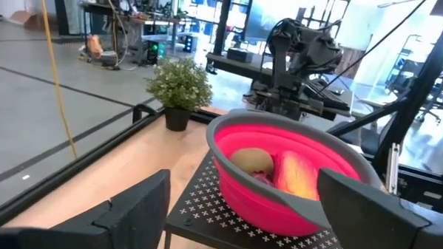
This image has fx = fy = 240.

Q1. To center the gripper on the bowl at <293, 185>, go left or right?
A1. right

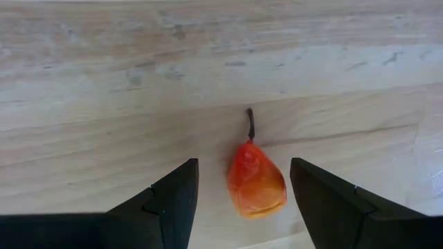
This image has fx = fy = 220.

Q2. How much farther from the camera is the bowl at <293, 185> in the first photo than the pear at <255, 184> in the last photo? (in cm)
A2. 16.1

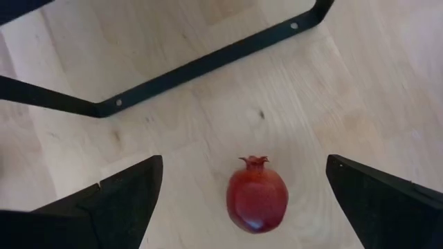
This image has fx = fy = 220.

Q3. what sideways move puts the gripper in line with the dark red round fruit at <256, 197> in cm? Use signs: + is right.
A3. +1.2

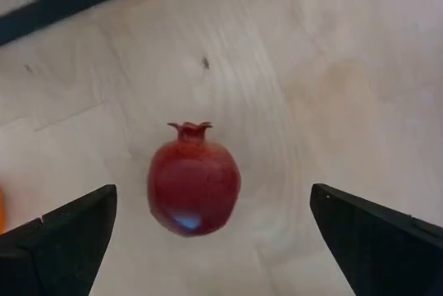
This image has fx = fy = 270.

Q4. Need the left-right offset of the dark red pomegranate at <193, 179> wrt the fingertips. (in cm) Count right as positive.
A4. -0.8

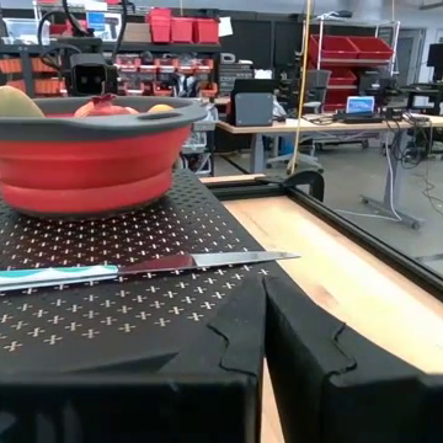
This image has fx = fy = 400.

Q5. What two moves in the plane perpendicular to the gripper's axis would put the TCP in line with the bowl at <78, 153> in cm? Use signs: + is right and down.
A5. (-10.3, -0.9)

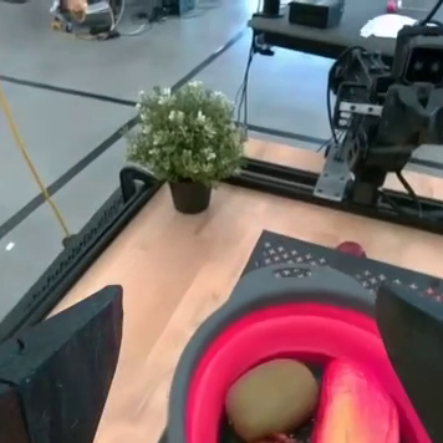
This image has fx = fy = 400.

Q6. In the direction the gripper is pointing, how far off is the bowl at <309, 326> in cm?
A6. 18.3

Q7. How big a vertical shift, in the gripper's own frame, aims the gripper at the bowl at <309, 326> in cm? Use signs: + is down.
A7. +13.1

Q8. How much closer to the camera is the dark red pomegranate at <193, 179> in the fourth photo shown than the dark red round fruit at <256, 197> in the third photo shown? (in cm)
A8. 3.6

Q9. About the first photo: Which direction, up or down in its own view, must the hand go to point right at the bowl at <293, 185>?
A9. down

